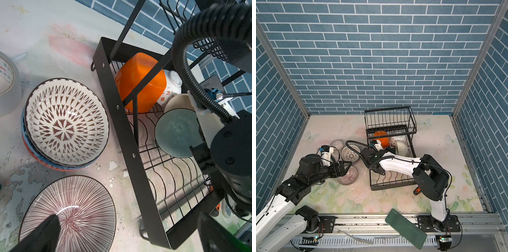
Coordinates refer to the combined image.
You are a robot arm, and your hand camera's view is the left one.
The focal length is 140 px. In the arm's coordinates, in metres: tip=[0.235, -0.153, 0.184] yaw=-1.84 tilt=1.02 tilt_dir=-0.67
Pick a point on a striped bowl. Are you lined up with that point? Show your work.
Striped bowl: pixel (79, 207)
Where the gripper would land if it went straight down: (68, 214)
Offset right in the picture ≈ 0.015 m
Offset up in the picture ≈ 0.009 m
Picture right, in the arm's axes = (cos(yaw), sin(yaw)) = (cos(-1.84), sin(-1.84)) = (-0.266, -0.964)
Picture up, in the arm's axes = (-sin(yaw), cos(yaw)) = (0.964, -0.266)
Move = offset right × picture right + offset up × picture up = 0.015 × (-0.266, -0.964) + 0.009 × (0.964, -0.266) = (0.005, -0.017) m
Target = tip + move = (0.235, -0.153) + (0.005, -0.017) = (0.240, -0.170) m
Length of the move = √(0.005² + (-0.017)²) = 0.018 m
Lined up (within 0.02 m)? 0.018 < 0.02, so yes
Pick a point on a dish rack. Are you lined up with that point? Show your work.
Dish rack: pixel (125, 130)
Where the gripper would land if it went straight down: (68, 214)
Offset right in the picture ≈ 0.072 m
Offset up in the picture ≈ 0.133 m
Picture right, in the arm's axes = (cos(yaw), sin(yaw)) = (cos(-1.84), sin(-1.84)) = (-0.266, -0.964)
Picture up, in the arm's axes = (-sin(yaw), cos(yaw)) = (0.964, -0.266)
Move = offset right × picture right + offset up × picture up = 0.072 × (-0.266, -0.964) + 0.133 × (0.964, -0.266) = (0.109, -0.105) m
Target = tip + move = (0.235, -0.153) + (0.109, -0.105) = (0.344, -0.258) m
Length of the move = √(0.109² + (-0.105)²) = 0.151 m
Lined up (within 0.02 m)? 0.151 ≥ 0.02, so no
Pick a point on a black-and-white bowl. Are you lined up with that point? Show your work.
Black-and-white bowl: pixel (64, 124)
Where the gripper would land if it went straight down: (68, 214)
Offset right in the picture ≈ -0.034 m
Offset up in the picture ≈ 0.122 m
Picture right, in the arm's axes = (cos(yaw), sin(yaw)) = (cos(-1.84), sin(-1.84)) = (-0.266, -0.964)
Picture up, in the arm's axes = (-sin(yaw), cos(yaw)) = (0.964, -0.266)
Move = offset right × picture right + offset up × picture up = -0.034 × (-0.266, -0.964) + 0.122 × (0.964, -0.266) = (0.127, 0.000) m
Target = tip + move = (0.235, -0.153) + (0.127, 0.000) = (0.362, -0.153) m
Length of the move = √(0.127² + 0.000²) = 0.127 m
Lined up (within 0.02 m)? 0.127 ≥ 0.02, so no
